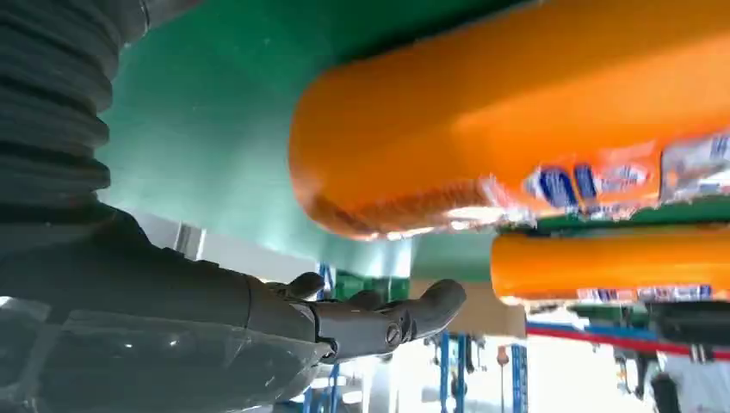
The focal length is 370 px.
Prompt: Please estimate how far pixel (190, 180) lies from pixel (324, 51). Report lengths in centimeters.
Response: 22.2 centimetres

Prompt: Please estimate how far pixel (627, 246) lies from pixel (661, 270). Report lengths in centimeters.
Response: 3.1 centimetres

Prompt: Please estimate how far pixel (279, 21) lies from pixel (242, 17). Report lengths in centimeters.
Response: 1.4 centimetres

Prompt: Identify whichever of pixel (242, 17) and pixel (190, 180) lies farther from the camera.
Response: pixel (190, 180)

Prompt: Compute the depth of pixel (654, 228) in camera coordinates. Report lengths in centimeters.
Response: 33.0 centimetres

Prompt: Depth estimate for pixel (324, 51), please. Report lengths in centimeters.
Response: 15.0 centimetres

